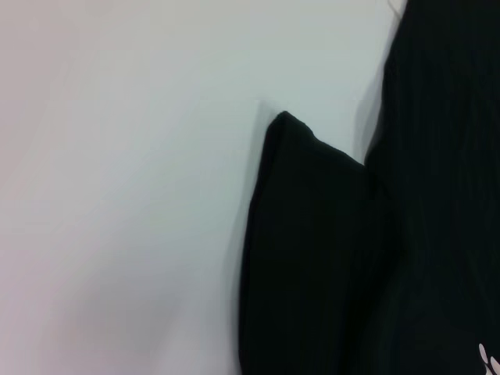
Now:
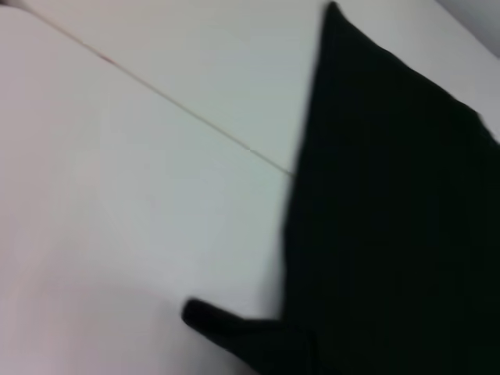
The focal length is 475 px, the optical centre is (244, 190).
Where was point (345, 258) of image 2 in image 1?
[425, 114]
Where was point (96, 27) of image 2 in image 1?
out of view
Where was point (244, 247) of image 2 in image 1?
[341, 57]
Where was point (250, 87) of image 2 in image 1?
out of view
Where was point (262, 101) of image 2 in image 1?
out of view
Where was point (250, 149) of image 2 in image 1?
out of view
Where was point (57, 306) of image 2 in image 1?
[164, 16]
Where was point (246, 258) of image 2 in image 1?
[340, 70]
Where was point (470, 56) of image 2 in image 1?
out of view
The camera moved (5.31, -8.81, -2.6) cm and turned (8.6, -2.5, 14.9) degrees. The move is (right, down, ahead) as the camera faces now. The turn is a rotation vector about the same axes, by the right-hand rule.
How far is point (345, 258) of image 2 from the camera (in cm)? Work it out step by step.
In image 1: (425, 114)
Lens distortion: small
With the camera's turn undone = (425, 114) rotated by (-8.6, 2.5, -14.9) degrees = (429, 138)
Disparity in y = 138 - 258 = -120 px
Pixels from centre = 138 - 190 = -52 px
Depth = (focal length * move down - pixels from centre * move ahead) / disparity = (475 * (-8.81) - (-52) * (-2.6)) / (-120) = (-4184.75 - 135.2) / (-120) = -4319.95 / (-120) = 36.0 cm
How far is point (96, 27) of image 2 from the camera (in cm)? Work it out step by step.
In image 1: out of view, so can't triangulate
Estimated depth ~ 33.3 cm
